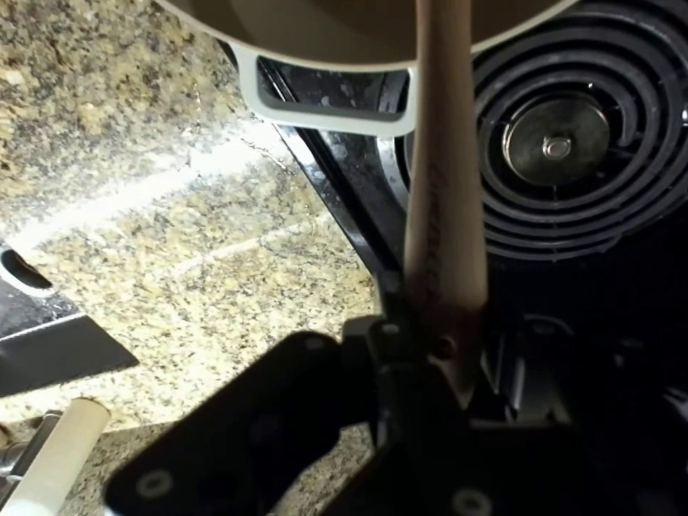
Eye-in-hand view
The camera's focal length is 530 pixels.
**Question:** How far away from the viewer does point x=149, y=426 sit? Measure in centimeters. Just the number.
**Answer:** 81.4

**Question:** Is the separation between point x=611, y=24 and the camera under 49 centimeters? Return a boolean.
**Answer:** true

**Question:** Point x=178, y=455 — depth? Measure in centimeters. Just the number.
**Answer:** 8.6

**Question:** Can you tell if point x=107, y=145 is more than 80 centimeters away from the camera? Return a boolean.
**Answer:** false

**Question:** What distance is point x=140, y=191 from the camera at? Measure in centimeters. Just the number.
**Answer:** 49.7

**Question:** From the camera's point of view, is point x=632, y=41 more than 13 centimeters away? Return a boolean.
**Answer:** true

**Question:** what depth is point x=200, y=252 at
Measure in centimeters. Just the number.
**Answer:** 53.9

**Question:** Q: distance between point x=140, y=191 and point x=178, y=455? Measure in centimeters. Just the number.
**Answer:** 45.3

